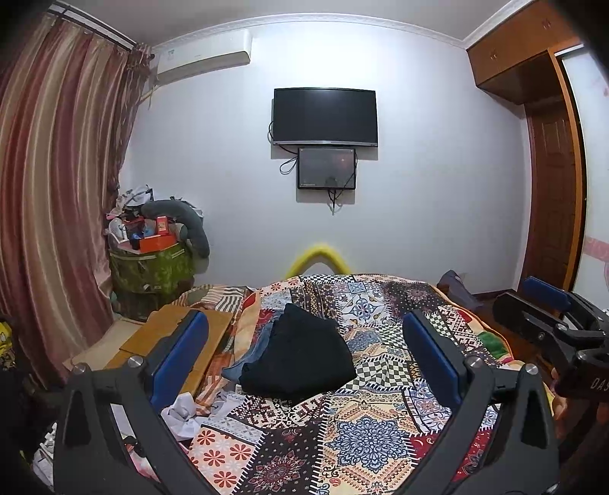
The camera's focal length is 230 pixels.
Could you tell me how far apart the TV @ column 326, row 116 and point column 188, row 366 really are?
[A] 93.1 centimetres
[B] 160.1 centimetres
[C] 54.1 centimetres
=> [B] 160.1 centimetres
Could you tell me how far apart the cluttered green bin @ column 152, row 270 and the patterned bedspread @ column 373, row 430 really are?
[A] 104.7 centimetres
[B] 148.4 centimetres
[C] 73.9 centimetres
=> [B] 148.4 centimetres
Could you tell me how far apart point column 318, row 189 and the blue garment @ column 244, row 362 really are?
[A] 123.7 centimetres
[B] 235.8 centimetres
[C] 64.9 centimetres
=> [A] 123.7 centimetres
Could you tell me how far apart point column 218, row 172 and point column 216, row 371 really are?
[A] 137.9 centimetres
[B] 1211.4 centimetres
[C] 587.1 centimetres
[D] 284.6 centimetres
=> [A] 137.9 centimetres
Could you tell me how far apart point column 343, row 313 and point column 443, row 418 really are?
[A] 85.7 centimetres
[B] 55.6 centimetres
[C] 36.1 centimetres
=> [B] 55.6 centimetres
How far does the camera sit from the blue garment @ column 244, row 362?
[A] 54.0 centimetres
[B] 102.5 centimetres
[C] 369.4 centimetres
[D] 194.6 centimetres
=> [A] 54.0 centimetres
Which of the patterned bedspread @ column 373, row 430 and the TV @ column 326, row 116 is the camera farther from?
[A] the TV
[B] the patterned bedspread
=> [A] the TV
